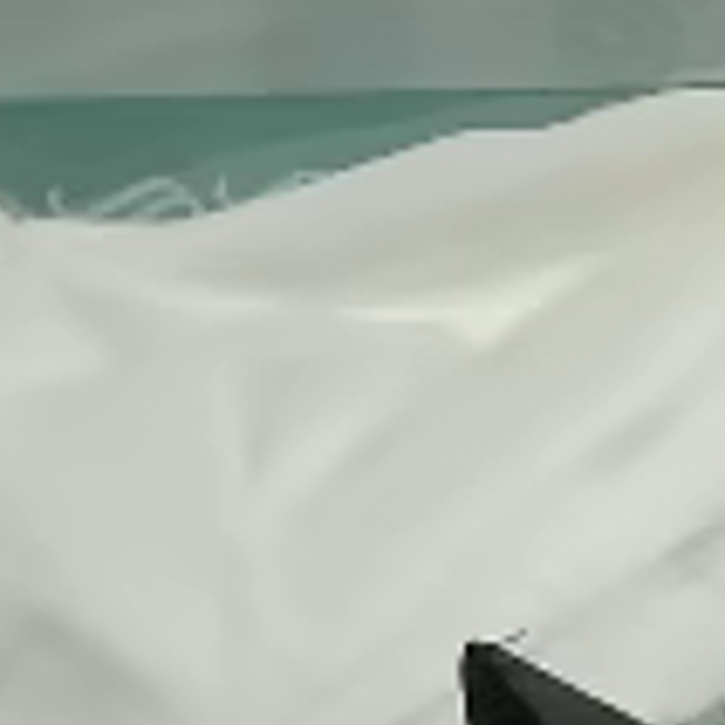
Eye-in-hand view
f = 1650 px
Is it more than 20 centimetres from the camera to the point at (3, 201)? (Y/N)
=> Y
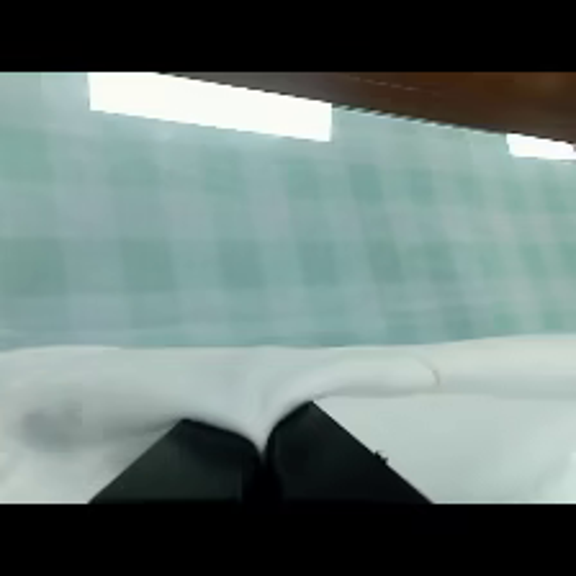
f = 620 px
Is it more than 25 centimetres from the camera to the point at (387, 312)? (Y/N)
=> Y
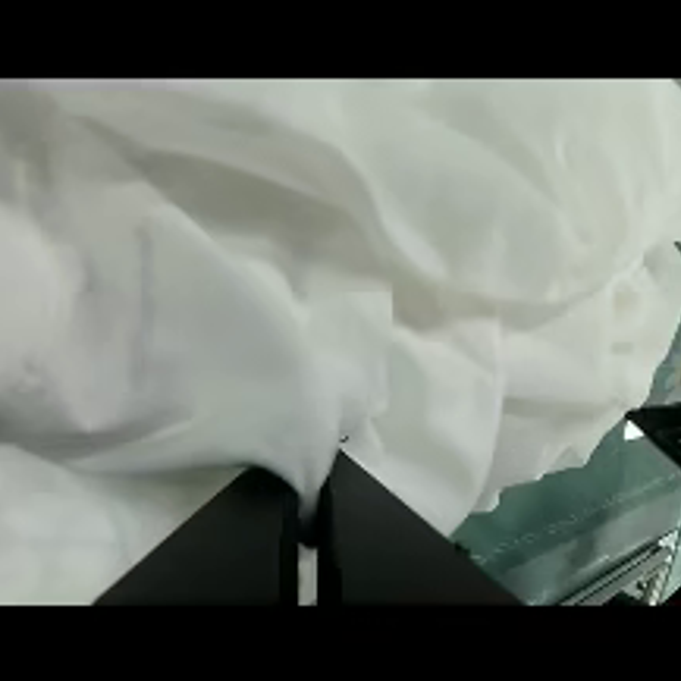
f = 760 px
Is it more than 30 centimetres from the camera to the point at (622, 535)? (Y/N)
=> Y
